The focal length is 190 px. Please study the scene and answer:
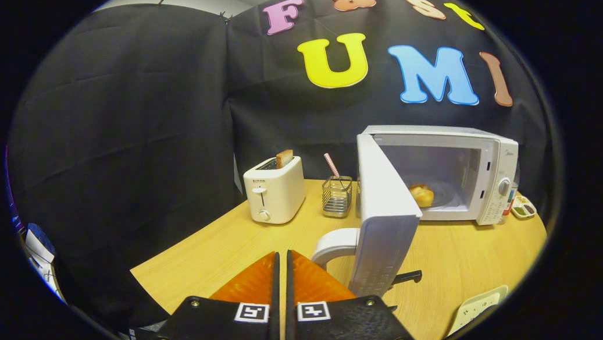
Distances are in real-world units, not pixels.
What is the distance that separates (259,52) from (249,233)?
954mm

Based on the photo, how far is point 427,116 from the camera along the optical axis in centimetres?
59.7

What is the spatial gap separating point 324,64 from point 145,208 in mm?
1008

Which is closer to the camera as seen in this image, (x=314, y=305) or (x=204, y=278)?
(x=314, y=305)

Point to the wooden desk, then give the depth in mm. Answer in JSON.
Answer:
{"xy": [232, 246], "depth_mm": 411}

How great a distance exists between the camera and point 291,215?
0.510m

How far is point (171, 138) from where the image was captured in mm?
645

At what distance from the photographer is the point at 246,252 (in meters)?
0.387

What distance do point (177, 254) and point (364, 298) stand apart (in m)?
0.485

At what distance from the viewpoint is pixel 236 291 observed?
77 mm

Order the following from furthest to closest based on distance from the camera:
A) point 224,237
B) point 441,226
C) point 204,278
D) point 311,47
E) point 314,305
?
point 311,47 > point 224,237 > point 441,226 > point 204,278 > point 314,305

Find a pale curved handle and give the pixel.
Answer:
[336, 245]

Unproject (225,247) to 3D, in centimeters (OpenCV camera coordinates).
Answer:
(-18.2, 21.8, 40.5)

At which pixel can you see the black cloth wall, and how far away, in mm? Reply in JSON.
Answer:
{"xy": [128, 130], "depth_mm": 471}

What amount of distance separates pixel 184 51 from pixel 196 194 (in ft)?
2.647

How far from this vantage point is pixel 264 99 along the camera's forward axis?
0.849 m

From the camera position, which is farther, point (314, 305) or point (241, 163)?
point (241, 163)

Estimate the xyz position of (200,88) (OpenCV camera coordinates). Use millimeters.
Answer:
(-461, -452, 731)

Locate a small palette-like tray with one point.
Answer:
(523, 208)

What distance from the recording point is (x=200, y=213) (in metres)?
0.781

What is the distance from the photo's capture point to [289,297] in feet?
0.254
